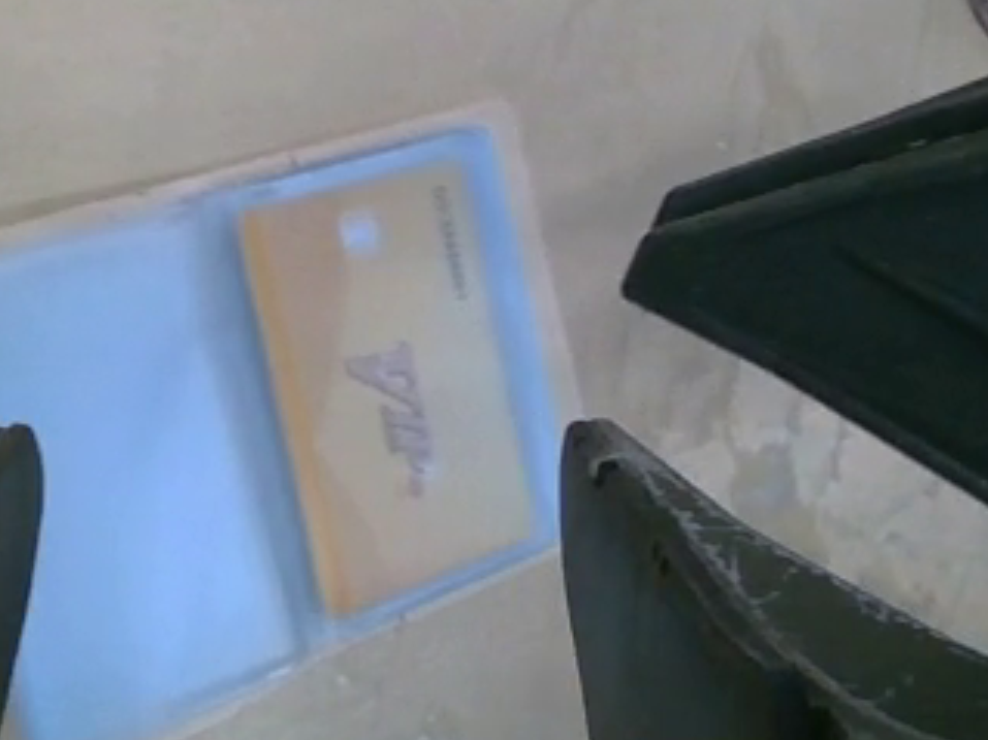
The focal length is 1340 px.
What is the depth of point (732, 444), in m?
0.344
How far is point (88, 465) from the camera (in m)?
0.247
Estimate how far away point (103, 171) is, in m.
0.258
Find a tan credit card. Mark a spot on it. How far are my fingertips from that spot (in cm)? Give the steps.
Where the fingertips would meet: pixel (294, 455), depth ≈ 14.8 cm
Tan credit card: pixel (367, 277), depth ≈ 28.1 cm
Forward = object depth - fingertip depth = 28.1 - 14.8 = 13.3 cm
Right of the fingertips ≈ 0.8 cm
Down from the fingertips ≈ -1.5 cm
Distance = sqrt(forward^2 + right^2 + down^2) = sqrt(13.3^2 + 0.8^2 + (-1.5)^2) = 13.4 cm
